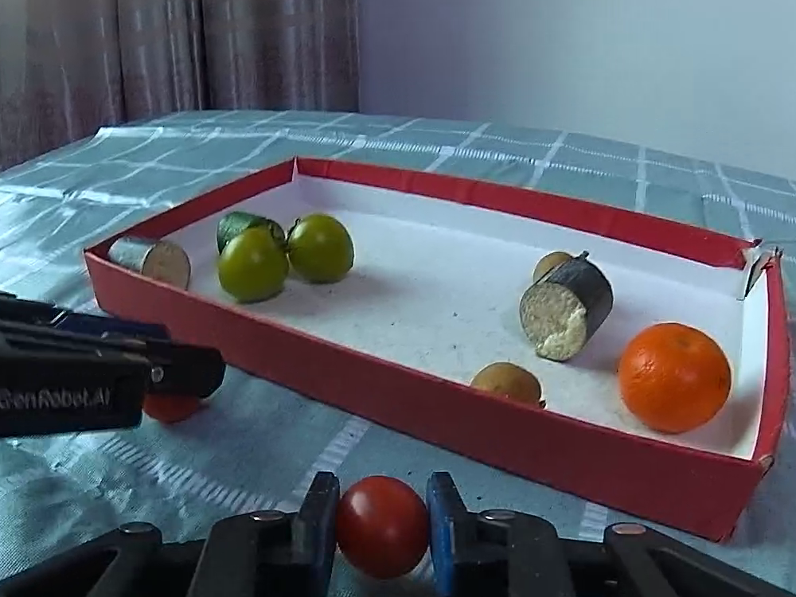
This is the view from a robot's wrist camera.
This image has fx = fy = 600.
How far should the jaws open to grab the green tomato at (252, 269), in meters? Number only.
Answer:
0.035
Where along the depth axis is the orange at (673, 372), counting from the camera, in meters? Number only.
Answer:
0.195
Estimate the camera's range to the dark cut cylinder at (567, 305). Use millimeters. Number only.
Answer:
240
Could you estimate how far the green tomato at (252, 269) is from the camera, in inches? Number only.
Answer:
11.1
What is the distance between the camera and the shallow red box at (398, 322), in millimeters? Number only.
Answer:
278
